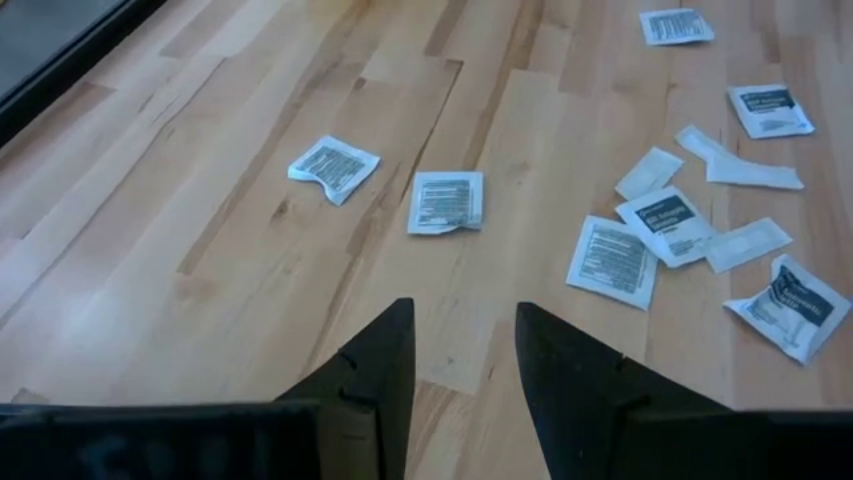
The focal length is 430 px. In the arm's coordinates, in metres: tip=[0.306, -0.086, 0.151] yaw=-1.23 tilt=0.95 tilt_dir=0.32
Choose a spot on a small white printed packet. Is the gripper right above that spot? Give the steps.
Small white printed packet: pixel (797, 311)
Spot straight below the gripper: (446, 435)
Error right in the image ≈ 0.206 m
Error up in the image ≈ 0.062 m
Image right, in the arm's axes = (cos(yaw), sin(yaw)) = (cos(-1.23), sin(-1.23)) = (0.334, -0.942)
Image up, in the arm's axes = (-sin(yaw), cos(yaw)) = (0.942, 0.334)
Move = error right * image right + error up * image up = 0.206 * (0.334, -0.942) + 0.062 * (0.942, 0.334) = (0.127, -0.173) m
Target = tip + move = (0.306, -0.086) + (0.127, -0.173) = (0.433, -0.259) m
Distance to move = sqrt(0.127^2 + (-0.173)^2) = 0.215 m
Lined up (within 0.02 m)? 0.215 >= 0.02, so no
